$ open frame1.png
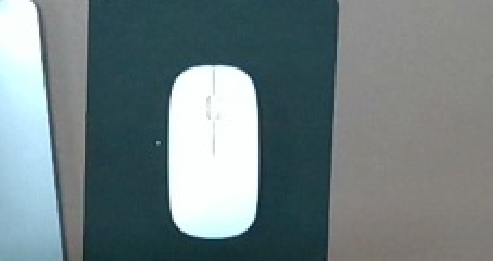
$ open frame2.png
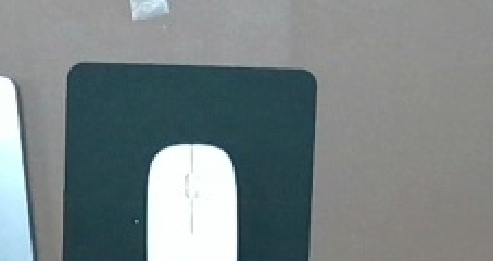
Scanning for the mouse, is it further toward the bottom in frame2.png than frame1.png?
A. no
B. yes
B.
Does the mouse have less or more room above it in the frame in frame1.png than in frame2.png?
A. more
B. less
B.
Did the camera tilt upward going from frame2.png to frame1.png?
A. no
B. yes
A.
